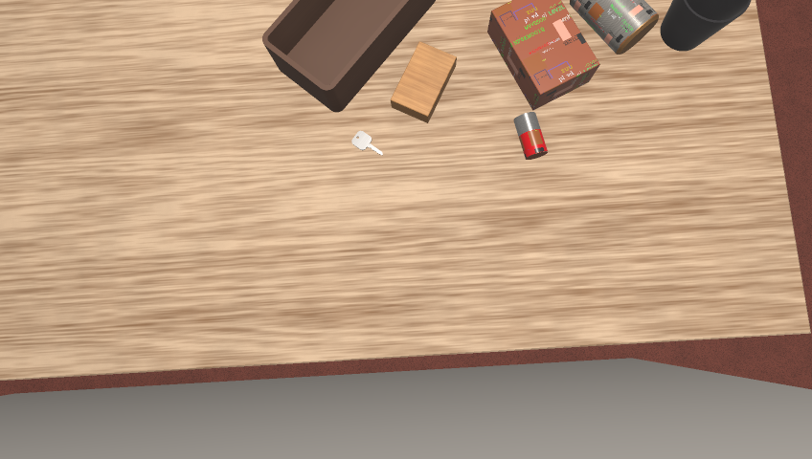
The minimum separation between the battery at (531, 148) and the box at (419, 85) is 11.3 cm.
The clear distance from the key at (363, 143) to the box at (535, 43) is 22.7 cm.
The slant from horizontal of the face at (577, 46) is 0 deg.
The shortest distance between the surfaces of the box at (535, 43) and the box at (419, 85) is 6.7 cm.
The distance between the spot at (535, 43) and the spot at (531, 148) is 14.6 cm.
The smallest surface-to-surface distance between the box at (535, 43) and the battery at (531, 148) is 1.1 cm.
